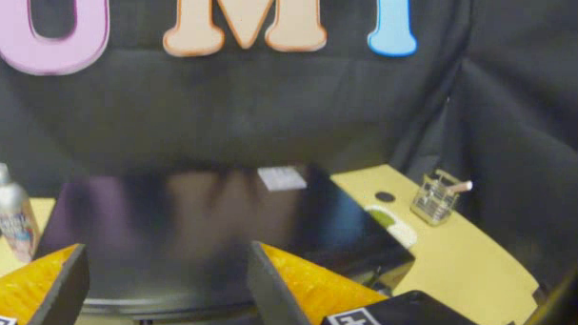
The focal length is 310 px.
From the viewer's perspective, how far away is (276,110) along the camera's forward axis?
26.30 inches

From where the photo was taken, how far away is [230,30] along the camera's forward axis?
1.784 feet

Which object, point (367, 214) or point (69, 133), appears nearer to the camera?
point (367, 214)

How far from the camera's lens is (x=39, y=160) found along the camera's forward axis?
509 millimetres

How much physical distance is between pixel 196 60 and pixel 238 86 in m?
0.105

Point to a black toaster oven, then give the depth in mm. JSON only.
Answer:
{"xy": [213, 229], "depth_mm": 270}

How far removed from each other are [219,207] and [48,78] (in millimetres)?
468

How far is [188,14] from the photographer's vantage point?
19.35 inches

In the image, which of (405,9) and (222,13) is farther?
(405,9)

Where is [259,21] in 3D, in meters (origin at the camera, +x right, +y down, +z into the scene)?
(-0.041, -0.313, 0.556)

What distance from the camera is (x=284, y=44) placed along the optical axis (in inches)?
23.78

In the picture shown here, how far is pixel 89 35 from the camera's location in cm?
44.0

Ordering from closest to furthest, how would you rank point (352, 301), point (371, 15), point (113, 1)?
point (352, 301) < point (113, 1) < point (371, 15)

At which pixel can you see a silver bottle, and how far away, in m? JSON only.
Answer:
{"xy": [13, 212], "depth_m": 0.301}

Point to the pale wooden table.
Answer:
(461,267)

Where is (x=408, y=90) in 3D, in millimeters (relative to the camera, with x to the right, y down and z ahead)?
(346, -208, 808)

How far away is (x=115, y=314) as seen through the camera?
16.7cm

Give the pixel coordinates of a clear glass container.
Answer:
[437,197]

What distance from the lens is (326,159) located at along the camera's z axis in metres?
0.791

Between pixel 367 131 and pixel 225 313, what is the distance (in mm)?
695

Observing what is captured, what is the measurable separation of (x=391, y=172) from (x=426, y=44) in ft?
1.358
